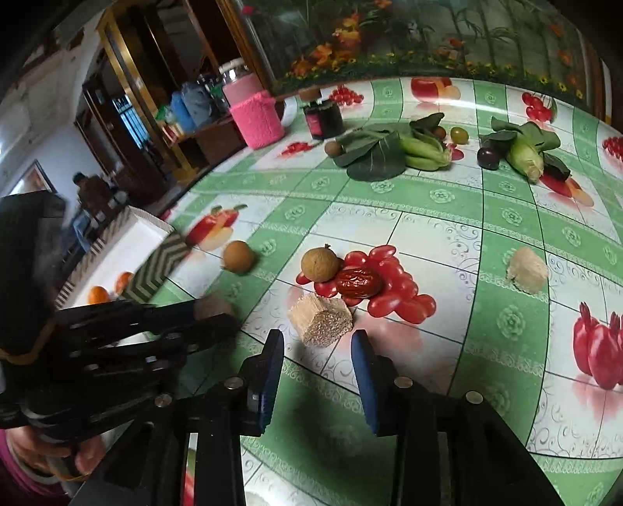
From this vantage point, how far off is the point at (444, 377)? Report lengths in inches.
Around 4.0 inches.
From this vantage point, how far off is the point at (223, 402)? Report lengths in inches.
Around 2.6 inches.
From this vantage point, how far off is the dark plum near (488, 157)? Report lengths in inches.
Around 7.2 inches.
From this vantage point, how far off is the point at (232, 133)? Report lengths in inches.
Around 47.0 inches.
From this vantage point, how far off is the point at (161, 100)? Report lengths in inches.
Around 49.7 inches.
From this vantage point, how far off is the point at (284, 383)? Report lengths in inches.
Around 5.0 inches.
